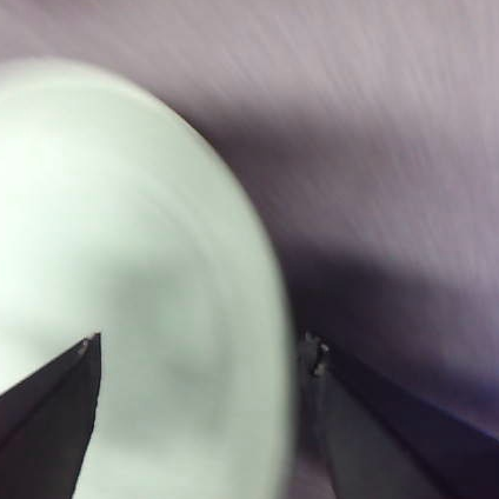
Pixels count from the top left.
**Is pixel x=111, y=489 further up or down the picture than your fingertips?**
down

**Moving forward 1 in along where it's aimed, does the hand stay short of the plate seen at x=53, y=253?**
yep

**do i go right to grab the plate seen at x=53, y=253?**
nope

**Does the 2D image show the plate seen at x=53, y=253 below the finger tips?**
nope

